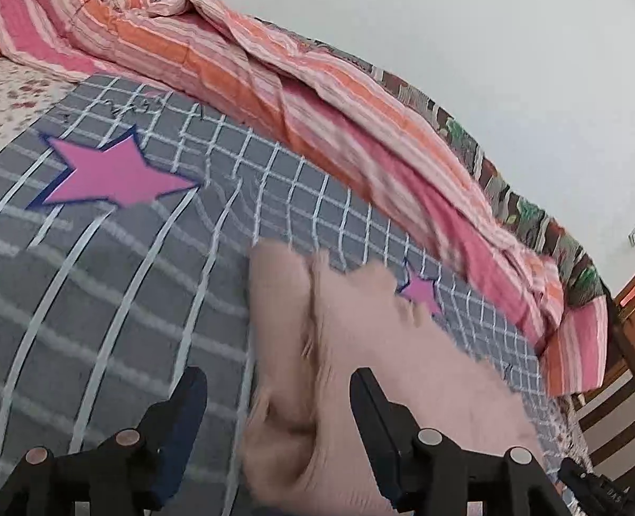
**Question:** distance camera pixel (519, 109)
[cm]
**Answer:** 67.5 centimeters.

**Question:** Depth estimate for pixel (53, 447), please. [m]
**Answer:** 0.094 meters.

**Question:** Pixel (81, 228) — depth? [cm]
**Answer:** 17.5 centimeters.

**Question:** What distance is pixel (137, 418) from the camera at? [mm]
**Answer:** 129 millimeters.

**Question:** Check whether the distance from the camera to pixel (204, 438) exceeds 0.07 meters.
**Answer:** Yep.

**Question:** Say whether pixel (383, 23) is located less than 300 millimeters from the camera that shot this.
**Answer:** Nope.

